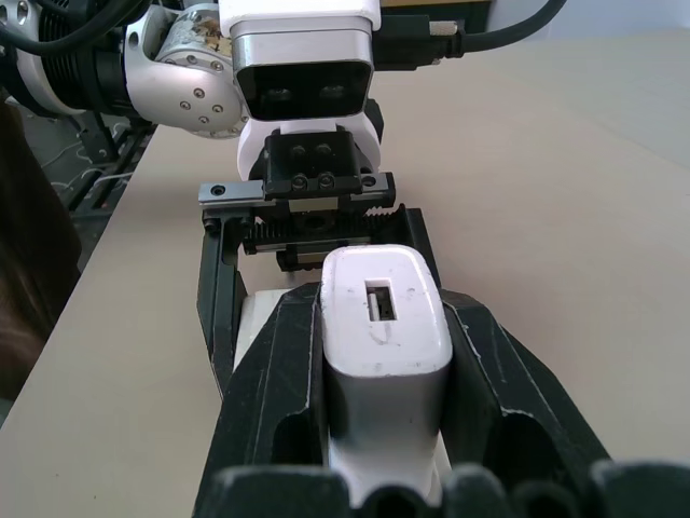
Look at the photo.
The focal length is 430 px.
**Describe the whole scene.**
A black gripper in the foreground holds a white object with a rectangular port above a pale, plain tabletop. Facing it is a white and silver robot arm with its own black gripper and thick black cables. Part of the floor and some dark equipment show past the table's edge on the left.

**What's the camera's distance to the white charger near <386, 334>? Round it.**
The white charger near <386, 334> sits about 0.07m away.

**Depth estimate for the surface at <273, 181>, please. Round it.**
About 0.15m from the camera.

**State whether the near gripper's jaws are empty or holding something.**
Holding something

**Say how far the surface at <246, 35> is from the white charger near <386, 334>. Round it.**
I'd say 0.09m.

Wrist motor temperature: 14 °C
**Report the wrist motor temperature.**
The wrist motor temperature is 14 °C.

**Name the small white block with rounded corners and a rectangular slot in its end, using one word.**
Charger

